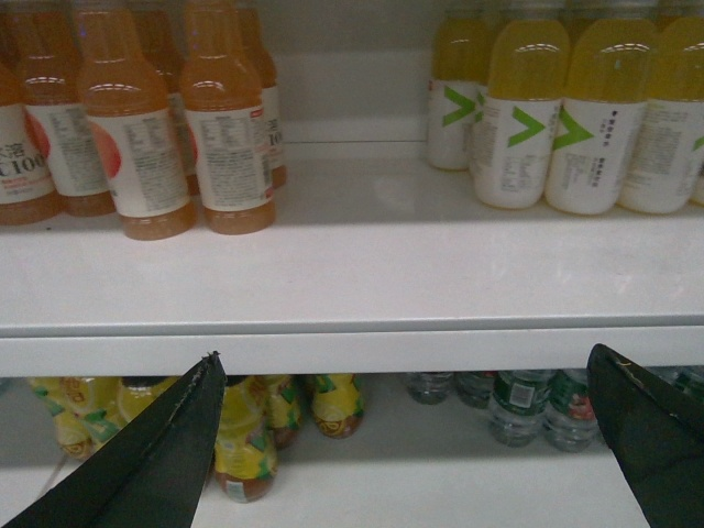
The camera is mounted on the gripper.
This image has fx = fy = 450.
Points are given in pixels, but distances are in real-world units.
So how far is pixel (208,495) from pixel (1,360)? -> Approximately 27.7 cm
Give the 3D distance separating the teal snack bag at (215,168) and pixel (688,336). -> Not in view
